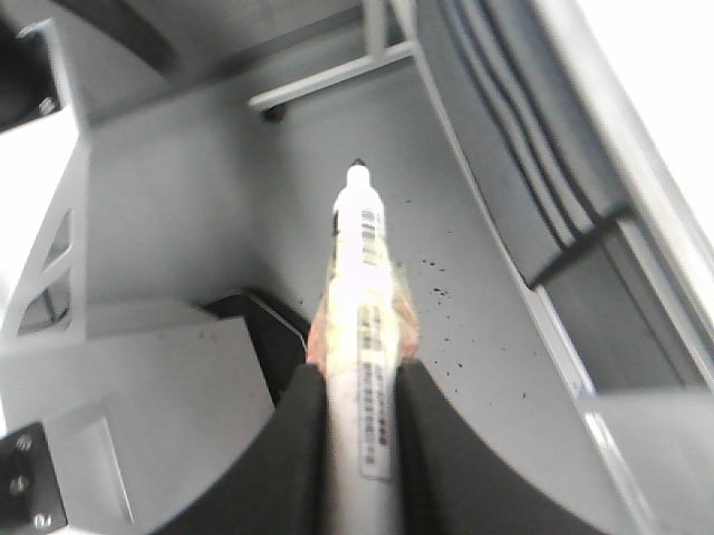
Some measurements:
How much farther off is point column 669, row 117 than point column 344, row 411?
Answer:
About 7.1 inches
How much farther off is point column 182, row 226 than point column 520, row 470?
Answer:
About 7.6 inches
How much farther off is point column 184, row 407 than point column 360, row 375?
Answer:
About 22.6 inches
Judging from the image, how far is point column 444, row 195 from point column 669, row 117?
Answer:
About 35.0 inches
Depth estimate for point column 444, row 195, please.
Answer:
About 45.7 inches
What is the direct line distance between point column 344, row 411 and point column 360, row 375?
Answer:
About 0.3 inches
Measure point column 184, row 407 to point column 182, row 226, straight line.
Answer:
About 24.3 inches
